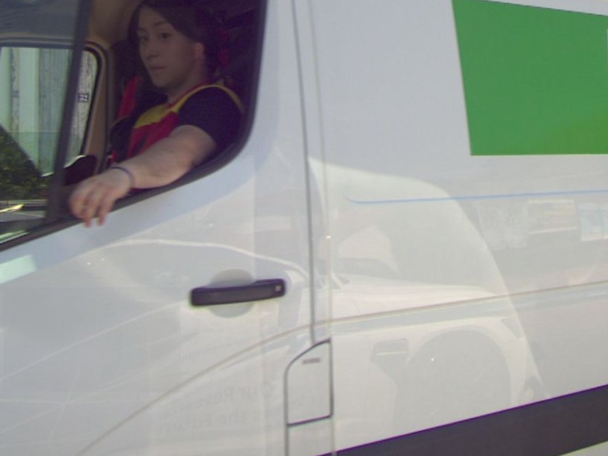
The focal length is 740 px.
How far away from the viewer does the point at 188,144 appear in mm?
1749

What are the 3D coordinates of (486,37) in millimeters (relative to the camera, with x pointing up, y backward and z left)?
(606, -2387, -601)

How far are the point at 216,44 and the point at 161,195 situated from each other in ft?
1.78

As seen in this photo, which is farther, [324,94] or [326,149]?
[324,94]

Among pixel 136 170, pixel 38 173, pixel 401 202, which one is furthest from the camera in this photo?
pixel 401 202

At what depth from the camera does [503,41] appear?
7.97 feet

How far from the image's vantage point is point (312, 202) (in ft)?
6.75

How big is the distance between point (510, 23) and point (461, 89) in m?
0.35

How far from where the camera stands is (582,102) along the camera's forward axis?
2.60m

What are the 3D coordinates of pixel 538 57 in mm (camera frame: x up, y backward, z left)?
(564, -2498, -806)

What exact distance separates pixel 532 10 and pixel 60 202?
174 centimetres

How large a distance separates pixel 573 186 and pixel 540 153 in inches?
7.2

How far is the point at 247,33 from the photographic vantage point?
2240 millimetres

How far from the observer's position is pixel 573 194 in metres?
2.54

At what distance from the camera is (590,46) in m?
2.65

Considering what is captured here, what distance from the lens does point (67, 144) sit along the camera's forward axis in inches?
68.2

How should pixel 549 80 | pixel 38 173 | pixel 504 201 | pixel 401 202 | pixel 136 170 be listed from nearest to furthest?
pixel 136 170 → pixel 38 173 → pixel 401 202 → pixel 504 201 → pixel 549 80

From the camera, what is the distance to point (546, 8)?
100 inches

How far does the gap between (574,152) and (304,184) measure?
3.64ft

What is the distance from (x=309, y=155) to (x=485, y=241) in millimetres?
643

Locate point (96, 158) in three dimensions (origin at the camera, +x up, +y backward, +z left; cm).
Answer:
(15, -165, 47)

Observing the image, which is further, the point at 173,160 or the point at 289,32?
the point at 289,32

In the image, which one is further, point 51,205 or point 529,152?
point 529,152
